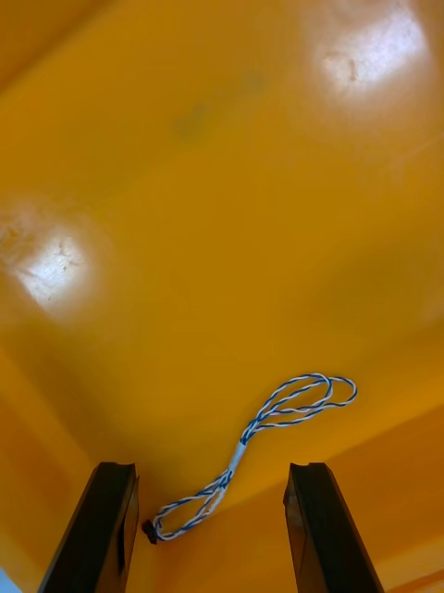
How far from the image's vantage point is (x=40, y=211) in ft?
0.64

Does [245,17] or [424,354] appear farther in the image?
[424,354]

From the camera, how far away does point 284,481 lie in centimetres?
22.4

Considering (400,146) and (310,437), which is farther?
(310,437)

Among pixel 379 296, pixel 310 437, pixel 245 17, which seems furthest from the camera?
pixel 310 437

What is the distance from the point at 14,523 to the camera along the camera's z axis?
0.559 feet

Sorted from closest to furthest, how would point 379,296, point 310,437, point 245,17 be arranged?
point 245,17 → point 379,296 → point 310,437

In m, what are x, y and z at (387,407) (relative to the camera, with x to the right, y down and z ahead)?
(0.100, 0.064, 0.209)

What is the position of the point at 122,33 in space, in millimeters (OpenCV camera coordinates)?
(-43, -124, 171)

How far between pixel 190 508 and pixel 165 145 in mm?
218

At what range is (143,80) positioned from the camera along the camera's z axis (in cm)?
17.5

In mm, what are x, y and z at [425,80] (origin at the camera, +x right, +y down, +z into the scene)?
(98, -101, 168)

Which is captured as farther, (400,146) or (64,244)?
(64,244)

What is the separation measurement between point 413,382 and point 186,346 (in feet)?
0.43

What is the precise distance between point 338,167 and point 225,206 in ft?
0.19

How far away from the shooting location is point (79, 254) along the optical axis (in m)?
0.20

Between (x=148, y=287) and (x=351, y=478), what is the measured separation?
0.510ft

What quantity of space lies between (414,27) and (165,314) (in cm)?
18.1

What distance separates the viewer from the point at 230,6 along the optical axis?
6.51 inches

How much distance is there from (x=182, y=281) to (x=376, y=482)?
0.490ft

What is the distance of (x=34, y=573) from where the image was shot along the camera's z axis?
0.17m

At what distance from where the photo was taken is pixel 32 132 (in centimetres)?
18.4

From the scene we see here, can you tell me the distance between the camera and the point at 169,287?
0.653 feet
